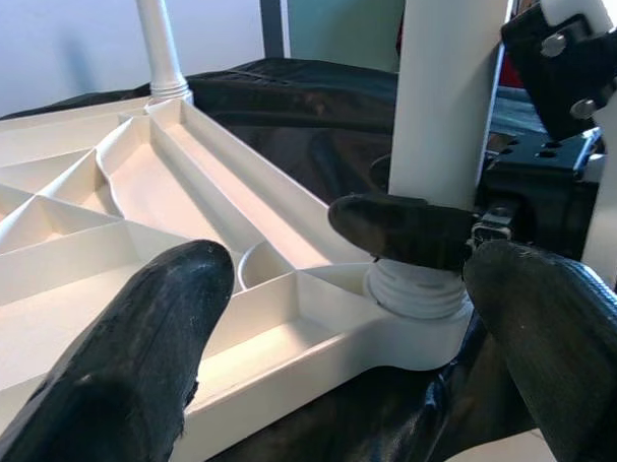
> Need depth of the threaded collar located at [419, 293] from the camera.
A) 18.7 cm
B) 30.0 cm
A) 18.7 cm
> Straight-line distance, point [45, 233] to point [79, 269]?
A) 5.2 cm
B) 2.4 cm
A) 5.2 cm
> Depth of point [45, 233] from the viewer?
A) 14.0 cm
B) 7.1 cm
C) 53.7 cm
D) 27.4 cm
D) 27.4 cm
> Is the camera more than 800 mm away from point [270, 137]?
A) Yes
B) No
B) No
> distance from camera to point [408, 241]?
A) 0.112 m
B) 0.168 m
B) 0.168 m
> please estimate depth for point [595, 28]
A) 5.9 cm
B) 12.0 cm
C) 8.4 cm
B) 12.0 cm
